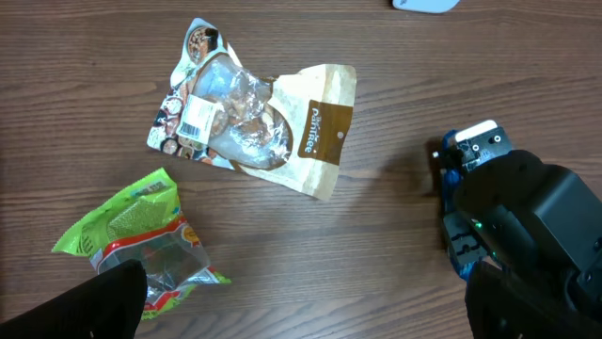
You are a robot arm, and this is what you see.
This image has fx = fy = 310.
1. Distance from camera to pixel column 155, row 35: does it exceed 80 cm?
Nope
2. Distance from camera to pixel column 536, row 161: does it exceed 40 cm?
Nope
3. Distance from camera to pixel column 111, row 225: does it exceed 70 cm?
Nope
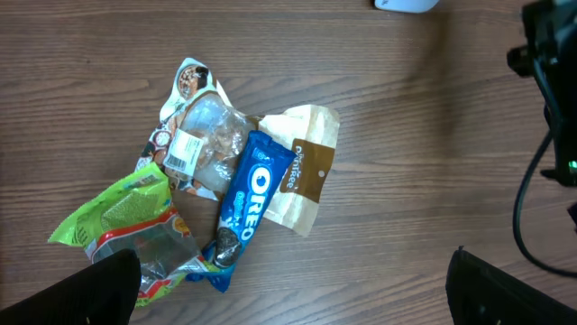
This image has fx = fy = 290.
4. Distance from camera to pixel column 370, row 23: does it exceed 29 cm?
Yep
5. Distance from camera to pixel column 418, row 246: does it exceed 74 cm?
Nope
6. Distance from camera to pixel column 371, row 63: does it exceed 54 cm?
Nope
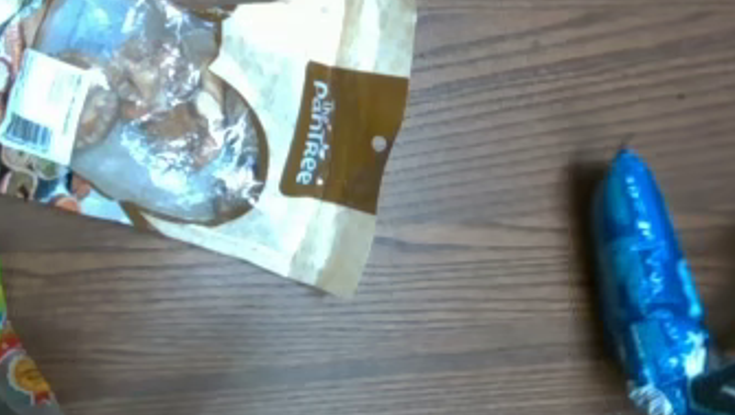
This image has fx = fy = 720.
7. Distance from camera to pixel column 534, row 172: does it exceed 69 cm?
Nope
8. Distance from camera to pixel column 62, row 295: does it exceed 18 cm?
Yep
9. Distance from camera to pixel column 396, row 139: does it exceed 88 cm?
Nope
